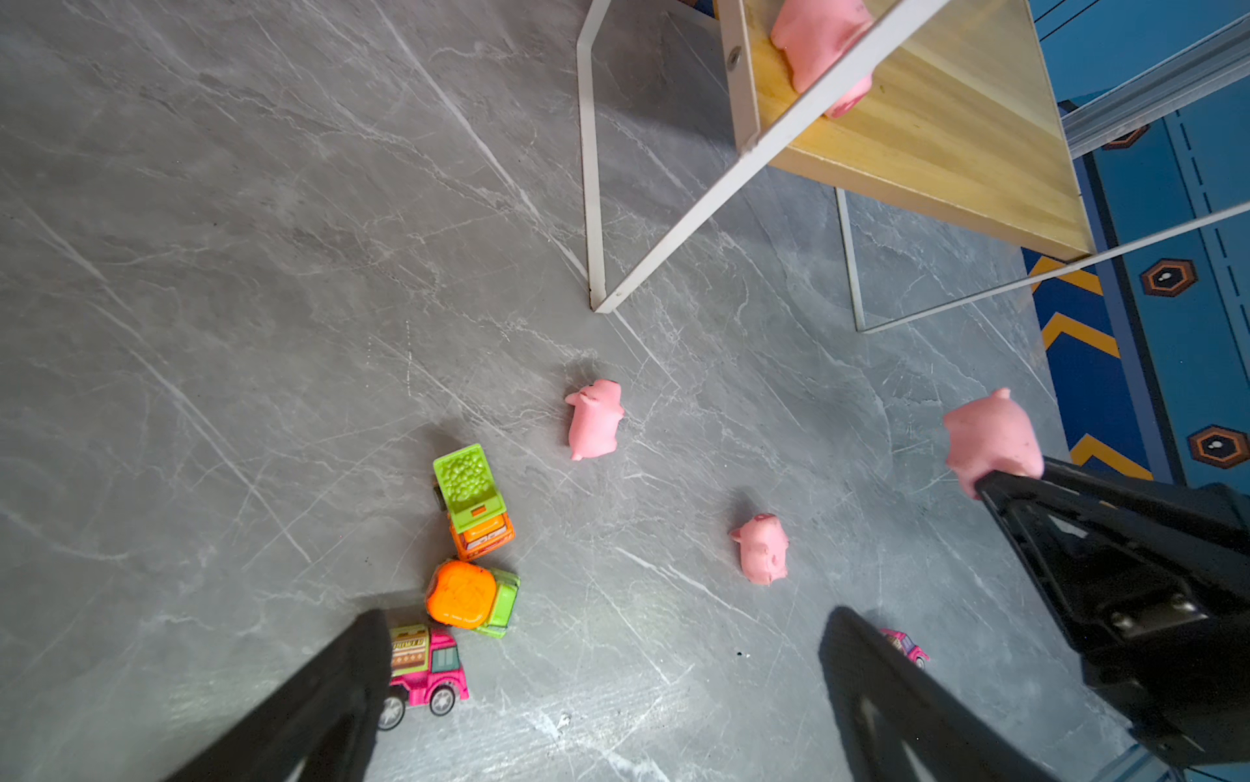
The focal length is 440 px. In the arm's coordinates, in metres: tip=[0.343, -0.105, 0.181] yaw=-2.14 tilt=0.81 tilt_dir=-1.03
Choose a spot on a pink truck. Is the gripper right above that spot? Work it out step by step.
Pink truck: pixel (427, 674)
Where the gripper would land: (481, 558)
Error right in the picture ≈ -0.022 m
Error up in the picture ≈ -0.046 m
Picture right, in the arm's axes = (cos(yaw), sin(yaw)) = (cos(-2.14), sin(-2.14)) = (-0.539, -0.842)
Picture up, in the arm's axes = (-sin(yaw), cos(yaw)) = (0.842, -0.539)
Move = error right × picture right + error up × picture up = -0.022 × (-0.539, -0.842) + (-0.046) × (0.842, -0.539) = (-0.027, 0.043) m
Goal = tip + move = (0.343, -0.105) + (-0.027, 0.043) = (0.316, -0.062) m
Distance to move = √((-0.027)² + 0.043²) = 0.051 m
Lined up (within 0.02 m)? 0.051 ≥ 0.02, so no
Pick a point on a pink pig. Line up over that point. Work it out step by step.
Pink pig: pixel (991, 430)
Where the gripper would land: (481, 558)
Error right in the picture ≈ 0.198 m
Error up in the picture ≈ 0.053 m
Picture right, in the arm's axes = (cos(yaw), sin(yaw)) = (cos(-2.14), sin(-2.14)) = (-0.539, -0.842)
Picture up, in the arm's axes = (-sin(yaw), cos(yaw)) = (0.842, -0.539)
Move = error right × picture right + error up × picture up = 0.198 × (-0.539, -0.842) + 0.053 × (0.842, -0.539) = (-0.062, -0.195) m
Goal = tip + move = (0.343, -0.105) + (-0.062, -0.195) = (0.281, -0.300) m
Distance to move = √((-0.062)² + (-0.195)²) = 0.205 m
Already lined up (within 0.02 m)? 0.205 ≥ 0.02, so no
